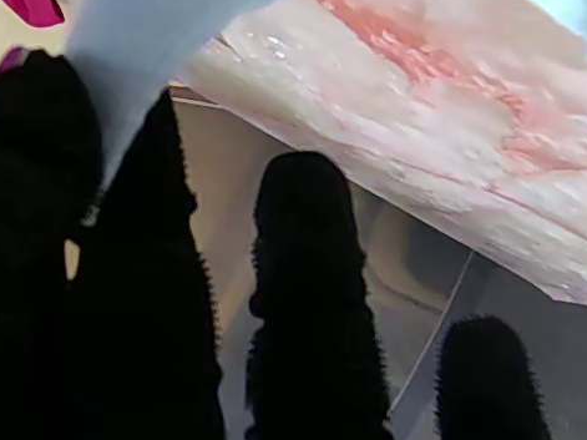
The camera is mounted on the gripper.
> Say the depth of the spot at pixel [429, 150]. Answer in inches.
14.8 inches.
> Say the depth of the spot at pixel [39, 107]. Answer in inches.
3.6 inches.
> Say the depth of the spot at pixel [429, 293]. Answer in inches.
23.9 inches.
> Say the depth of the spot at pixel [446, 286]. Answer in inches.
24.2 inches.
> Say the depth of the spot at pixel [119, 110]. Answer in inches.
4.1 inches.
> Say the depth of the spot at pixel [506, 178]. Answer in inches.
14.0 inches.
